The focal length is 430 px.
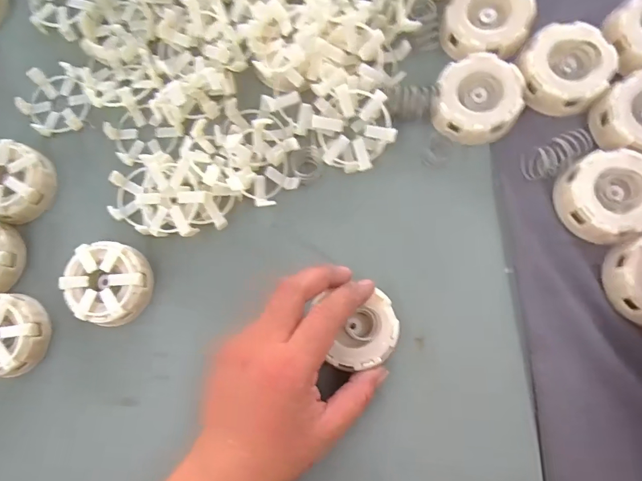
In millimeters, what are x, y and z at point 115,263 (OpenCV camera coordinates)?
(-152, 18, 301)

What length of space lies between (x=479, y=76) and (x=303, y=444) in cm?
28.4

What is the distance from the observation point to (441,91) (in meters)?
0.345

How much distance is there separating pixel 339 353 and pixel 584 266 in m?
0.182

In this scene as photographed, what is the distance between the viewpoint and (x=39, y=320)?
0.301 meters

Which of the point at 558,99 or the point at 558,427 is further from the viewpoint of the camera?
the point at 558,99

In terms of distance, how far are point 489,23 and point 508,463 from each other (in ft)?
1.046

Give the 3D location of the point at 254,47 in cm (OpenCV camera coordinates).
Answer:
(-5.1, -13.9, 32.8)

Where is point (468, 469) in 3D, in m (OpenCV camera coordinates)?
(0.100, 0.160, 0.303)

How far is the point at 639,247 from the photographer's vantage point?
32.1cm

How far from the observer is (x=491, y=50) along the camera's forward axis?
352mm

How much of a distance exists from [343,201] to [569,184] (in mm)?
156

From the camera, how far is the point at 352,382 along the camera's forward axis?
28.8cm

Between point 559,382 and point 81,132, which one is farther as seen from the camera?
point 81,132

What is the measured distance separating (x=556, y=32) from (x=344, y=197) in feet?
0.617

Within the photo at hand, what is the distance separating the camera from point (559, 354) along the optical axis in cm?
31.5

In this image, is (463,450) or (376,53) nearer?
(463,450)

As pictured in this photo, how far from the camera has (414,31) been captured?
349mm

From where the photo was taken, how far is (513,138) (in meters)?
0.352

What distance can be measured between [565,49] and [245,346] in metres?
0.306

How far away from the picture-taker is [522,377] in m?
0.318
